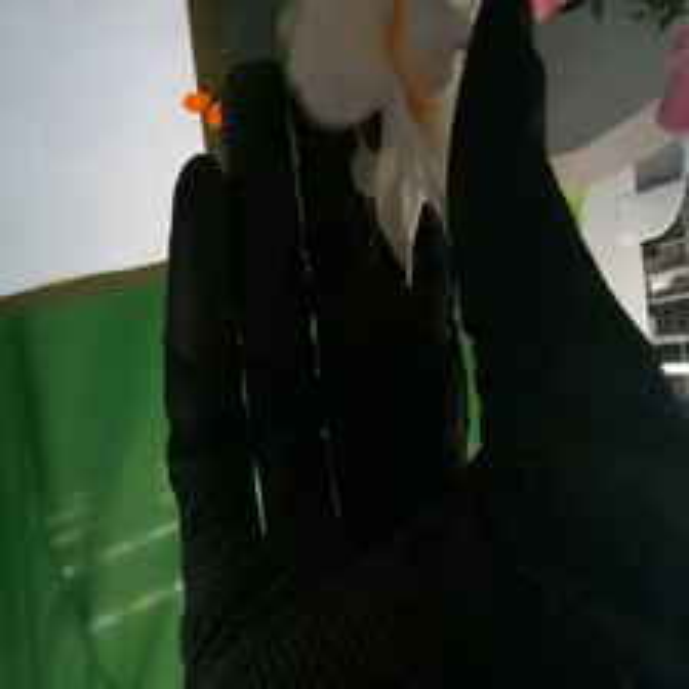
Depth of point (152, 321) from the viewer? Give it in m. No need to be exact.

approx. 1.07 metres

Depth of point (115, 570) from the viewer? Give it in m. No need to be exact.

approx. 1.01 metres

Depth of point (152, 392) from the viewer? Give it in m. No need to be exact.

approx. 1.07 metres

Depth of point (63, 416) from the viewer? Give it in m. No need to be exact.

approx. 0.98 metres

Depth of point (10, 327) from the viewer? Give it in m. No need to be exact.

approx. 0.93 metres

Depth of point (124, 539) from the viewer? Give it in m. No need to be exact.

approx. 1.02 metres

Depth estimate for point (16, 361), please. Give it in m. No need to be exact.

approx. 0.94 metres

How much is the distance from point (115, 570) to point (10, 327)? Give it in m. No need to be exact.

approx. 0.47 metres

